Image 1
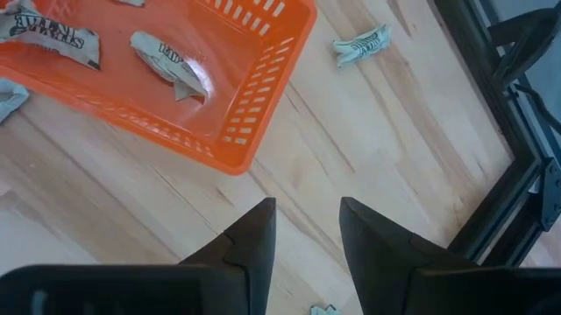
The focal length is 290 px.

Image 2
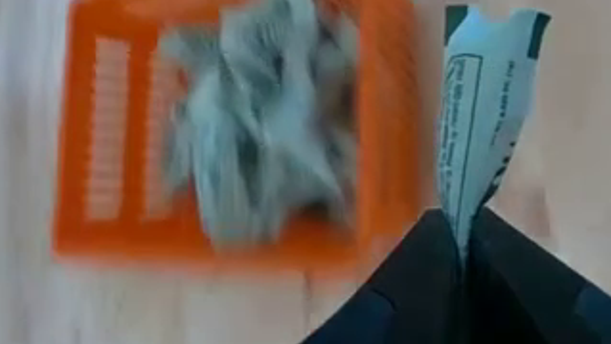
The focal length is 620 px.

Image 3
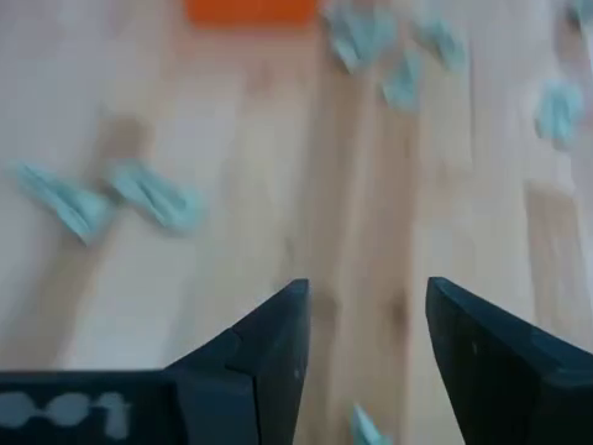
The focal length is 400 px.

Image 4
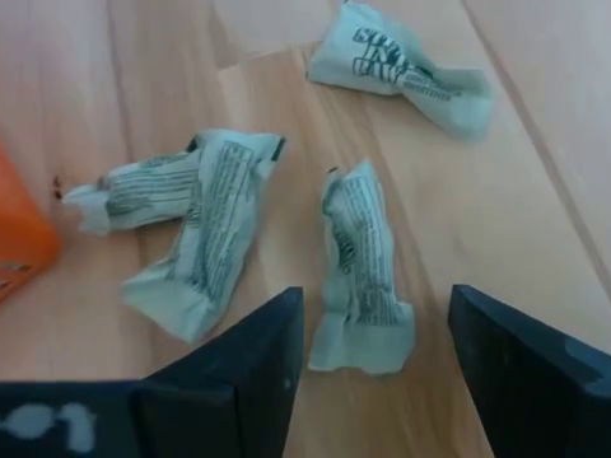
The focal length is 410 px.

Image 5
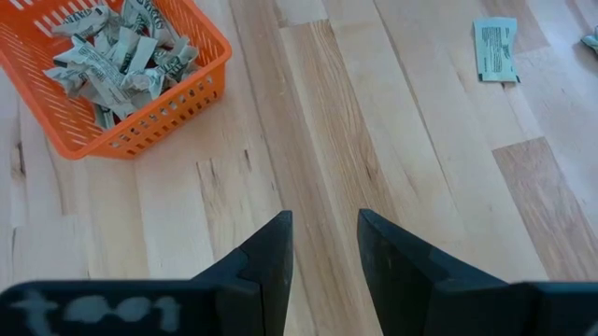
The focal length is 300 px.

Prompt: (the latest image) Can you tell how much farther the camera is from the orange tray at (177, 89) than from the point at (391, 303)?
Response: The gap is 9.8 centimetres.

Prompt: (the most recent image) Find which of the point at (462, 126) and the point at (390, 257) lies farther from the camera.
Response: Probably the point at (462, 126).

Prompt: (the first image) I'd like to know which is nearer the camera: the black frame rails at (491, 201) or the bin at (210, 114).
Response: The bin.

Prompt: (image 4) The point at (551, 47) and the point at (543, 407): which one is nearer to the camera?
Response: The point at (543, 407) is in front.

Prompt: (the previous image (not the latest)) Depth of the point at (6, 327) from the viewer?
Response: Estimated at 12.6 centimetres.

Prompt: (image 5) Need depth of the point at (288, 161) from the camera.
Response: 22.5 centimetres.

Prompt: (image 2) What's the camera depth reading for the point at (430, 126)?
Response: Around 23.0 centimetres.

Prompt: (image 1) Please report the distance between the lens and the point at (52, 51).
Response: 16.5 centimetres, roughly.

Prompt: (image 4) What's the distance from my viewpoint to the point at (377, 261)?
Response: Somewhere near 10.5 centimetres.

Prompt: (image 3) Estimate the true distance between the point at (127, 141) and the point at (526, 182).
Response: The distance is about 27.9 centimetres.

